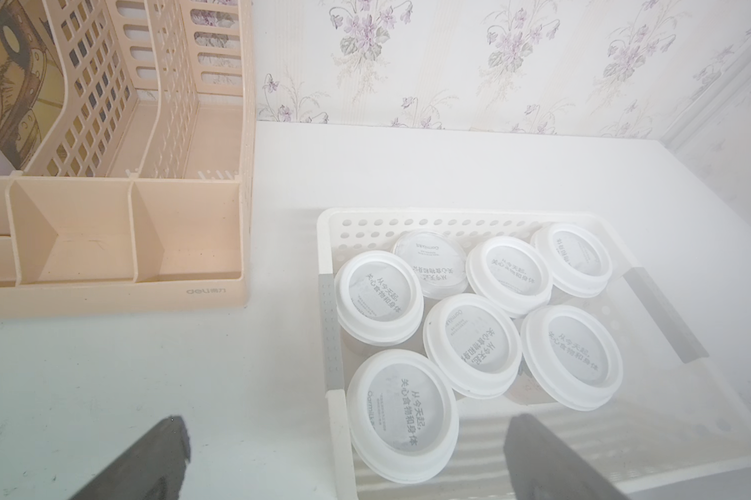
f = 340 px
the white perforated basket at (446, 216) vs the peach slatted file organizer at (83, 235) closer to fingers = white perforated basket
